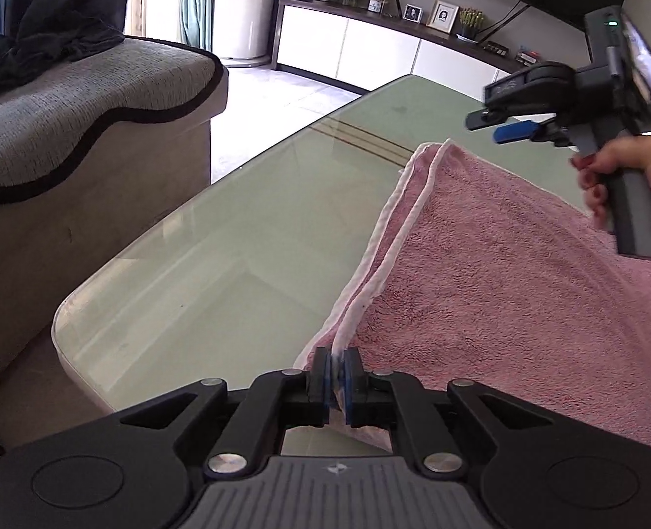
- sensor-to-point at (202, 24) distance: 179.5 centimetres
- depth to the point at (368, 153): 33.5 centimetres
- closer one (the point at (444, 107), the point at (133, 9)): the point at (444, 107)
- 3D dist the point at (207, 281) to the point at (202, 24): 225.9 centimetres
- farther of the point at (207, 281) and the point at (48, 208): the point at (48, 208)
